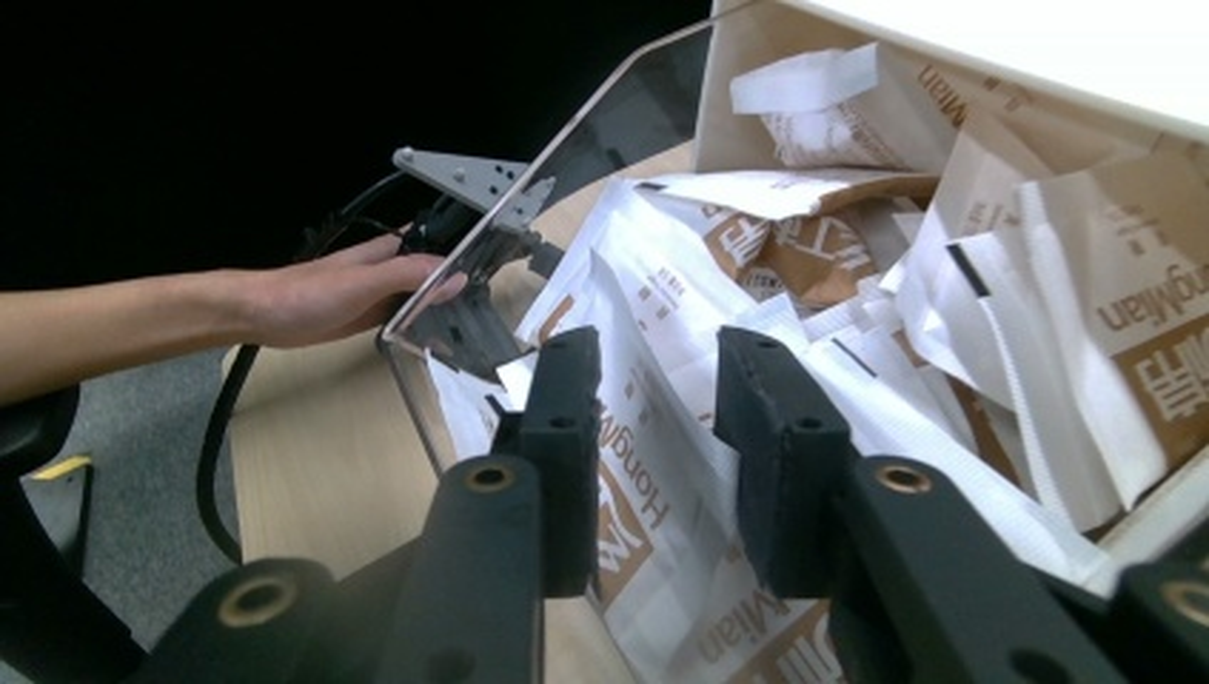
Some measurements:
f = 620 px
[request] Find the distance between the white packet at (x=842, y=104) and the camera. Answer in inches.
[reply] 5.3 inches
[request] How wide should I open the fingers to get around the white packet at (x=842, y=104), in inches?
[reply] 1.0 inches
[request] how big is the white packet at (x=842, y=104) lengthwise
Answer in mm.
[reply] 49 millimeters
